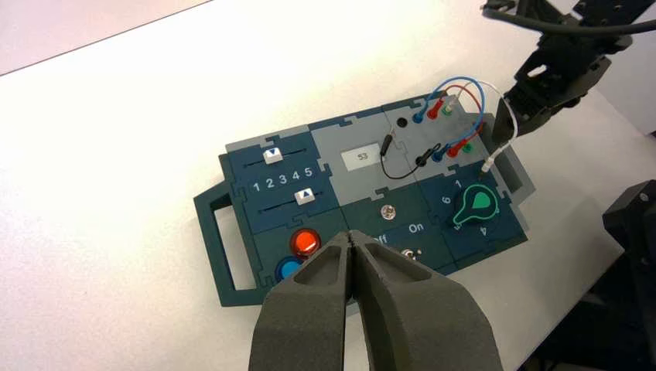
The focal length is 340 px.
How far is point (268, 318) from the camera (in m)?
0.072
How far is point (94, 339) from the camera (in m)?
0.371
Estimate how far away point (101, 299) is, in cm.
38.5
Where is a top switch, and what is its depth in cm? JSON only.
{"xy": [271, 154], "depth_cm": 37.5}
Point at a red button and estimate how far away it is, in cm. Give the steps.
Location: (306, 241)
Edge pixels: (292, 252), (316, 232)
Size in the image = √((316 − 292)² + (252 − 232)²) = 31 px
Real size ≈ 3.2 cm
Depth = focal length × real size ÷ size in the image = 340 × 3.2 ÷ 31 = 35.1 cm
